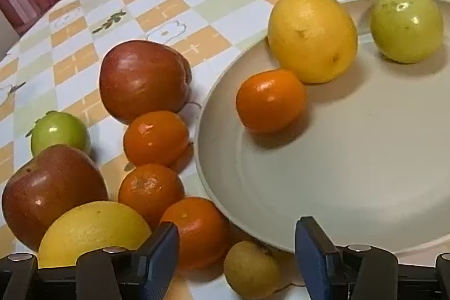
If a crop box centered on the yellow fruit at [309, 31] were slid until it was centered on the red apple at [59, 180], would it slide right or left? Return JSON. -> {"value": "left"}
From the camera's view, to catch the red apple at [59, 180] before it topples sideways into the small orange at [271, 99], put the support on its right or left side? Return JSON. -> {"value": "right"}
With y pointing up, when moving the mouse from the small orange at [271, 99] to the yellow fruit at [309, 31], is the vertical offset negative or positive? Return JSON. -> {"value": "positive"}
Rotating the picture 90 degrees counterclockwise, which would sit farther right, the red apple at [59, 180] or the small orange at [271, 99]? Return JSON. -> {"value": "the red apple"}
